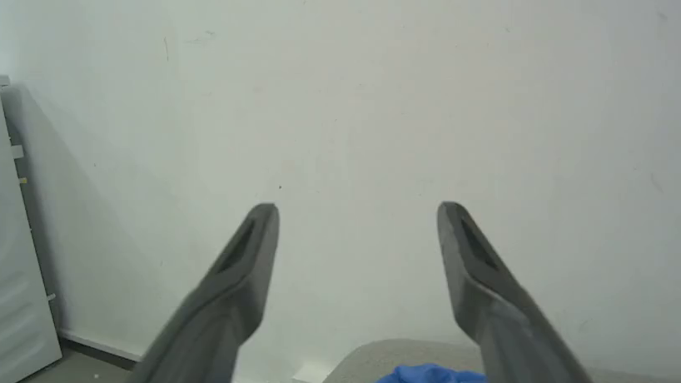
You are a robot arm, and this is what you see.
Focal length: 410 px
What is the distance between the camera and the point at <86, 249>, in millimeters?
1232 millimeters

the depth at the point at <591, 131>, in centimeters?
55.0 centimeters

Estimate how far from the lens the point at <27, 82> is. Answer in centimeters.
116.8 centimeters

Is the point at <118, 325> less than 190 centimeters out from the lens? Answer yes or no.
Yes

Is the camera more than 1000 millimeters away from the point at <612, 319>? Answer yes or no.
No

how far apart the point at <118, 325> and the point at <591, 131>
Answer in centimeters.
129.4 centimeters

